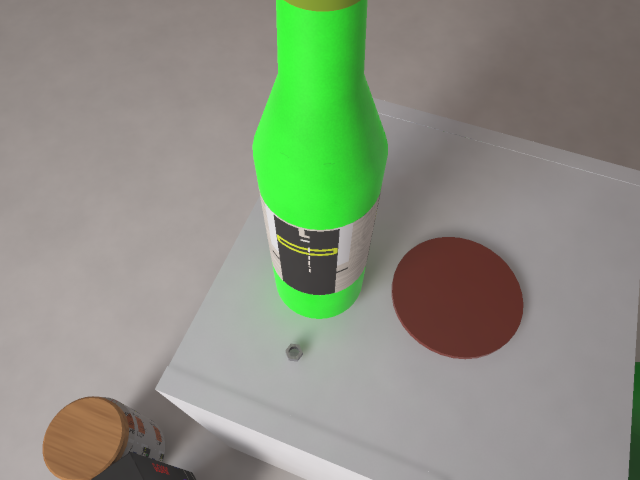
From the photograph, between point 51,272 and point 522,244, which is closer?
point 522,244

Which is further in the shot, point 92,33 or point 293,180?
point 92,33

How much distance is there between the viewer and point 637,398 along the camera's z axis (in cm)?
55.6

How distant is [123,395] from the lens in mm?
576

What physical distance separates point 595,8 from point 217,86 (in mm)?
744

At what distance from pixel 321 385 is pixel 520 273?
159 millimetres

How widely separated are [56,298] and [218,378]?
44.0cm

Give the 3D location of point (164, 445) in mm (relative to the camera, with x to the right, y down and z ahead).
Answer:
(-174, 230, 540)

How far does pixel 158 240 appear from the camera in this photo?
68.0 centimetres

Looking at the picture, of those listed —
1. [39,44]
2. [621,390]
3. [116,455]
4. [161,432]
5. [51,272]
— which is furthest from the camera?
[39,44]

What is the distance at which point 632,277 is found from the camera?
336 millimetres

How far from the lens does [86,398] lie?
1.471ft

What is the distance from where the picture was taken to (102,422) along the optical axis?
1.437ft

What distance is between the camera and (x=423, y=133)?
0.399m

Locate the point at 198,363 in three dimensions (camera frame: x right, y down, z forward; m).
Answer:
(-0.076, 0.078, 0.304)

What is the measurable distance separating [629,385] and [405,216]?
17.8 cm

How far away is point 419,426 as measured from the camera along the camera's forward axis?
0.941 ft
